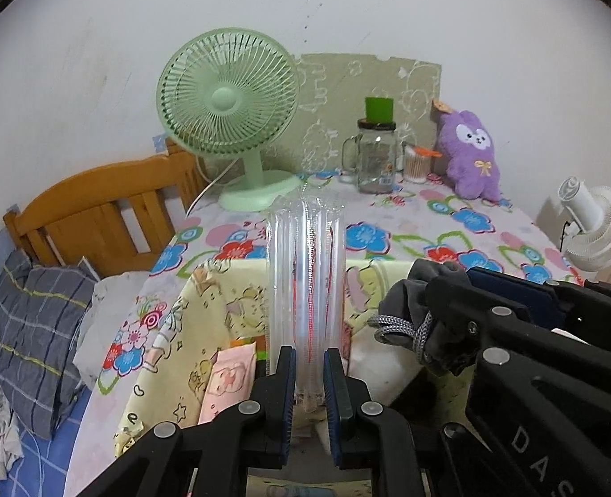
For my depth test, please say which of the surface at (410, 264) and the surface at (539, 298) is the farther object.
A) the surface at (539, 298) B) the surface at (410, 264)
B
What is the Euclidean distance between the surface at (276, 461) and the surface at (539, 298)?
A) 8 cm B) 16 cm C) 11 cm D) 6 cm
C
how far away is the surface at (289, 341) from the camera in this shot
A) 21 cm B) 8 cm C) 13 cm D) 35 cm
C
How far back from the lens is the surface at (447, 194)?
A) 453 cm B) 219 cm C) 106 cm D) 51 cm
D
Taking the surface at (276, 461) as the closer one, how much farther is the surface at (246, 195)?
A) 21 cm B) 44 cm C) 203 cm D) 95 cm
B
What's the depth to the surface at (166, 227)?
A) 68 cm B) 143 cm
A
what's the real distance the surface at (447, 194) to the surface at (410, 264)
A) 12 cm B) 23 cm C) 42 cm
C
